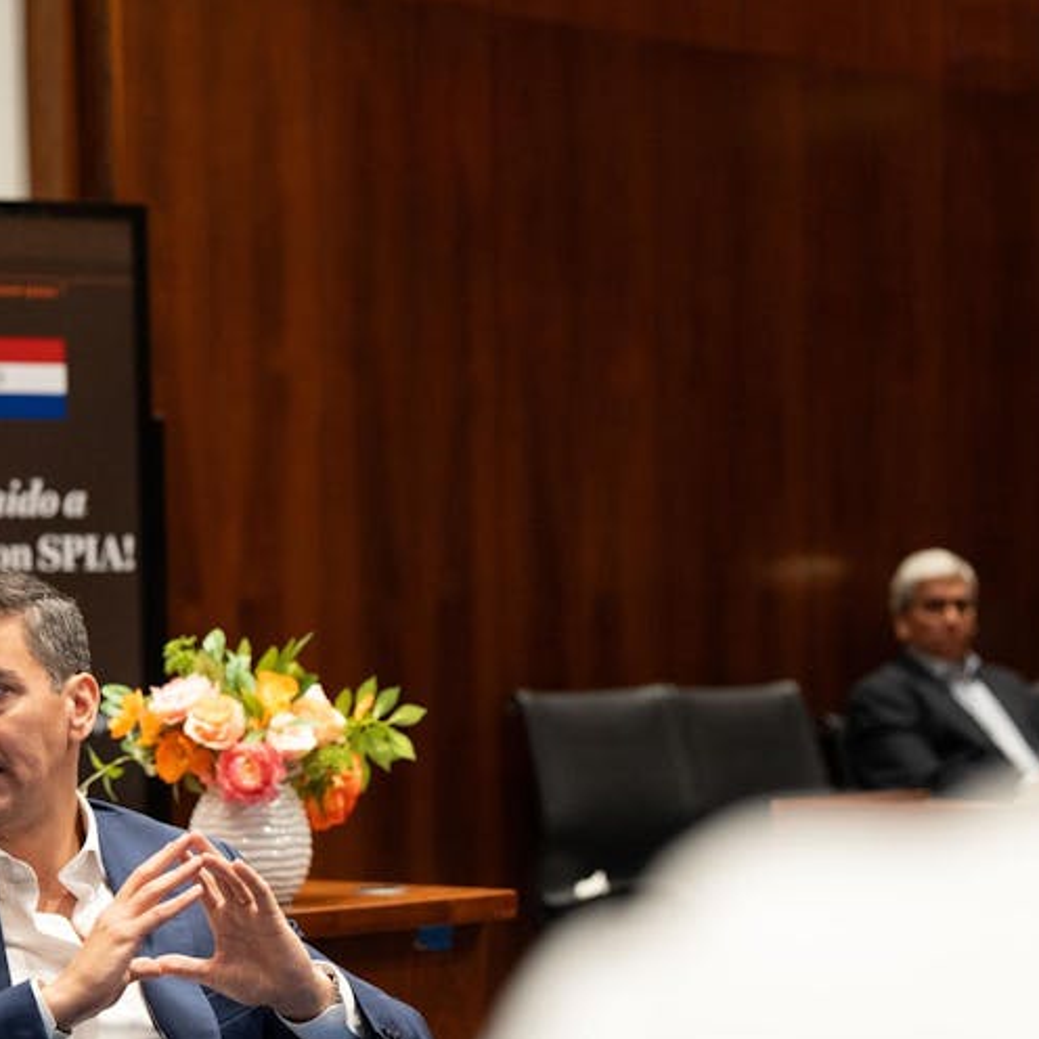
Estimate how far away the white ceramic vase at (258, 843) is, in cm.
389.8
